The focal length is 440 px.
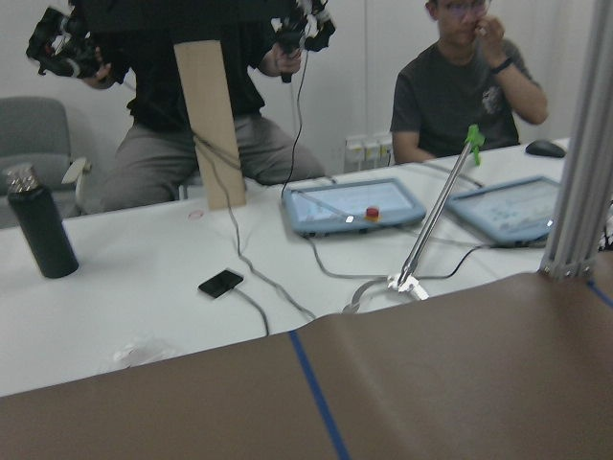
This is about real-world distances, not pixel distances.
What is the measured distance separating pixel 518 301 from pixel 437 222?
0.319 metres

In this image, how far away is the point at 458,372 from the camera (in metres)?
0.468

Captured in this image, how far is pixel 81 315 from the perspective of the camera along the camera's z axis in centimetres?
67.3

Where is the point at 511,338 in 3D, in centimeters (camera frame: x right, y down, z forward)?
(23.2, 12.0, 50.1)

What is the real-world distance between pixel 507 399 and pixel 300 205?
0.559 metres

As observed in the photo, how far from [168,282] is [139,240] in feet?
0.532

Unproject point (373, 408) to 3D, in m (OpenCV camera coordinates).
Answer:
(0.065, 0.174, 0.437)

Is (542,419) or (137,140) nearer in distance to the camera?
(542,419)

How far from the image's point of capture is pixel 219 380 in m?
0.477

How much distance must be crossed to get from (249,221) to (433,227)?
35.5 centimetres

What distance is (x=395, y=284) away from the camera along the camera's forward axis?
68.9 cm

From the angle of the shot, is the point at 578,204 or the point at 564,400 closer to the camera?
the point at 564,400

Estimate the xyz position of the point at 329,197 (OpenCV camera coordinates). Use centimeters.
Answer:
(4.9, -7.1, 92.5)

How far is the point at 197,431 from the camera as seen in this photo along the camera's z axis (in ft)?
1.398

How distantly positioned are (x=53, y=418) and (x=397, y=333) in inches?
14.81

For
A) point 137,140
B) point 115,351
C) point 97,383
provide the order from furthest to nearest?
1. point 137,140
2. point 115,351
3. point 97,383

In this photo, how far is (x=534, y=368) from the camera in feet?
1.525

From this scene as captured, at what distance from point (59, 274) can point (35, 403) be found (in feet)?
1.101

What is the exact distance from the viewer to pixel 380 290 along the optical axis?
0.687 metres

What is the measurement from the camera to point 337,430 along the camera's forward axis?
0.420m

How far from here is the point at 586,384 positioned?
444 millimetres

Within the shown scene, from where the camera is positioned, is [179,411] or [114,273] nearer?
[179,411]

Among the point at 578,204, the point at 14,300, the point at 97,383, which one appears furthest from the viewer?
the point at 14,300
